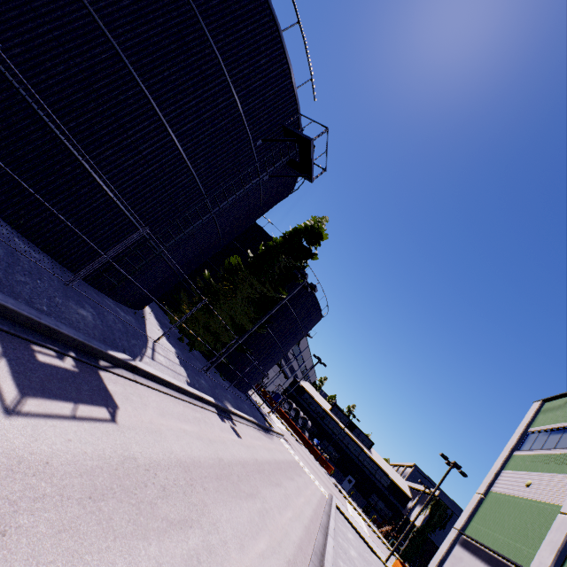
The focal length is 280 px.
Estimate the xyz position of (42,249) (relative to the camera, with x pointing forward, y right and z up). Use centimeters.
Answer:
(971, -827, 117)

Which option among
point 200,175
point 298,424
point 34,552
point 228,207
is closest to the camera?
point 34,552

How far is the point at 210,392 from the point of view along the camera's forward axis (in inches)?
655

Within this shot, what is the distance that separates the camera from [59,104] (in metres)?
8.67

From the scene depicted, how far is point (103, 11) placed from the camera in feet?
28.7

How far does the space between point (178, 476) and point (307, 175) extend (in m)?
13.4

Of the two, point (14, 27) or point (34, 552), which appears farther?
point (14, 27)

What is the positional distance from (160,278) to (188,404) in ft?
21.8

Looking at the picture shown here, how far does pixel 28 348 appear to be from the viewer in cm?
529

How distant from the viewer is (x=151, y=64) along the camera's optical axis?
31.5ft

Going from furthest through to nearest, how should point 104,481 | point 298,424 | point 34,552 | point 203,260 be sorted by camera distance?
point 298,424
point 203,260
point 104,481
point 34,552

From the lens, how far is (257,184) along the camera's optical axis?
14883 millimetres

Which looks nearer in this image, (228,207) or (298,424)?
(228,207)

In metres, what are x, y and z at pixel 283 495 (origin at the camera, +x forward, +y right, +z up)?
(12.96, 0.02, -9.70)

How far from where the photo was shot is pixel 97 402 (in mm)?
5848

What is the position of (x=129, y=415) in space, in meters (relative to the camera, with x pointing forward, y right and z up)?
(6.57, -3.56, -3.07)

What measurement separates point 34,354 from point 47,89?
26.6ft

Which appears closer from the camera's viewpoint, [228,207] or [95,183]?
[95,183]

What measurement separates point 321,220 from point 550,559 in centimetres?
2375

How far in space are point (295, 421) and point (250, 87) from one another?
190 feet

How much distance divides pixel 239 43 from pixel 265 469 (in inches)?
724

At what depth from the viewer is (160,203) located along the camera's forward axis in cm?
1159

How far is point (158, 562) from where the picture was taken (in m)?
4.09
